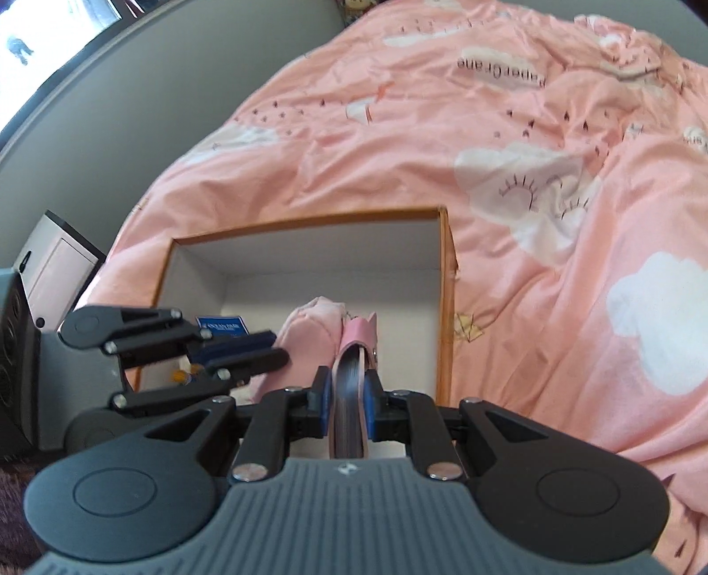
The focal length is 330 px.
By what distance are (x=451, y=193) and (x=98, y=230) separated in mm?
1424

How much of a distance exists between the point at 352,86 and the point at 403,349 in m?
0.518

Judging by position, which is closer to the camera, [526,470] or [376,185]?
[526,470]

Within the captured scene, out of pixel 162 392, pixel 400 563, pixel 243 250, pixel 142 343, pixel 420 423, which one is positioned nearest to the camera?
pixel 400 563

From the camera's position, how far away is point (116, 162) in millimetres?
1057

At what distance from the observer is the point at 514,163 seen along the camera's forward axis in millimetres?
323

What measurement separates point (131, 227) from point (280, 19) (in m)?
1.722

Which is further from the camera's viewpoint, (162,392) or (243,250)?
(243,250)

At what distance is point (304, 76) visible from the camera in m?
0.644

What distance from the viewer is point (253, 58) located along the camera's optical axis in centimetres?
135.1

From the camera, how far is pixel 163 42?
0.951 m

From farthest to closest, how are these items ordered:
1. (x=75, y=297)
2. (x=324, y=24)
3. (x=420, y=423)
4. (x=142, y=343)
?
(x=324, y=24), (x=75, y=297), (x=142, y=343), (x=420, y=423)

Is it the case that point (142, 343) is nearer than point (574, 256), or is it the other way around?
point (142, 343)

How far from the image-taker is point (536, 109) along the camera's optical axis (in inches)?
15.46

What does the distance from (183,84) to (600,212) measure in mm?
1612

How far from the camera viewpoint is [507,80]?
0.459 metres

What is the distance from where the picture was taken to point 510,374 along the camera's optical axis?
0.271m

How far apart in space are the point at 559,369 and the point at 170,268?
1.294 feet

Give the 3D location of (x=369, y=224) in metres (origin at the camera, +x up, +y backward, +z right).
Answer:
(0.061, -0.273, 0.017)

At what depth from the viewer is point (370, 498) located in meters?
0.047

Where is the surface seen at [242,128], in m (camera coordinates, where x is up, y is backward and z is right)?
(0.330, -0.563, -0.208)

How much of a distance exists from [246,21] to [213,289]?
1660 mm

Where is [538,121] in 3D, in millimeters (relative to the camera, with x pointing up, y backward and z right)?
(257, -377, 278)
